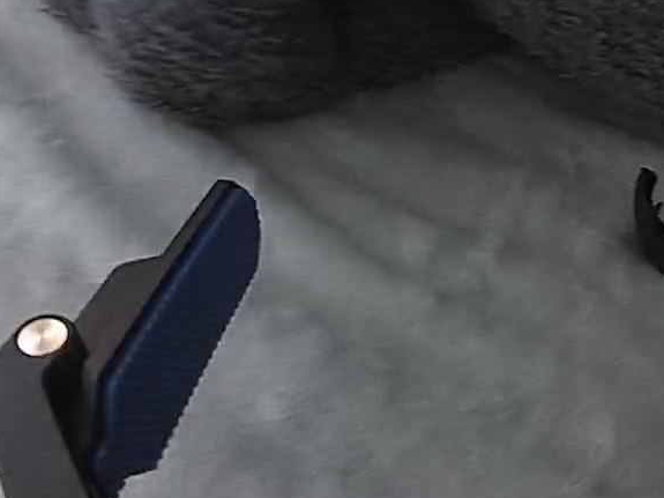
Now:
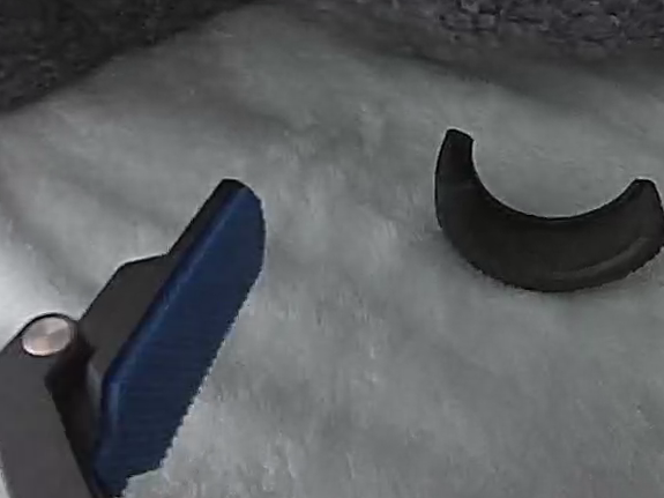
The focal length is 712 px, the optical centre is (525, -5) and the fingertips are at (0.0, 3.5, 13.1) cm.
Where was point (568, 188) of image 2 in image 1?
out of view
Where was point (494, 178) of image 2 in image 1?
[659, 206]
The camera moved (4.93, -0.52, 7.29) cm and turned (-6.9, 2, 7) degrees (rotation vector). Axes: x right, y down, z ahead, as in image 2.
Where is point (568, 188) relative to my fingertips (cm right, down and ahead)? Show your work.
Same point in image 1: out of view, so can't triangulate
Depth by eye ~ 16.4 cm
Right of the camera = (x - centre x) * depth / focal length = (568 - 525) * 16.4 / 712 = 1.0 cm
Down from the camera = (y - centre y) * depth / focal length = (188 - (-5)) * 16.4 / 712 = 4.4 cm
From the fingertips = (right, down, depth) - fingertips = (1.0, 4.4, 16.4) - (0.0, 3.5, 13.1) = (1.0, 0.9, 3.3) cm
If I closed now, would that point be between the fingertips? no
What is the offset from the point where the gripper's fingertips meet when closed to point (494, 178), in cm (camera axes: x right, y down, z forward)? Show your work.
Same point in image 1: (659, 206)
Lens distortion: small
Without the rotation = (659, 206) rotated by (6.9, -2, -7) degrees = (649, 99)
Shift in x = 649 - 494 = 155 px
Pixels from centre = 649 - 525 = 124 px
Depth = (focal length * move right - pixels from centre * move ahead) / shift = (712 * 4.93 - 124 * 7.29) / 155 = (3510.16 - 903.96) / 155 = 2606.2 / 155 = 16.8 cm
Right of the camera = (x - centre x) * depth / focal length = (494 - 525) * 16.8 / 712 = -0.7 cm
Down from the camera = (y - centre y) * depth / focal length = (178 - (-5)) * 16.8 / 712 = 4.3 cm
From the fingertips = (right, down, depth) - fingertips = (-0.7, 4.3, 16.8) - (0.0, 3.5, 13.1) = (-0.7, 0.8, 3.7) cm
If I closed now, would that point be between the fingertips? no
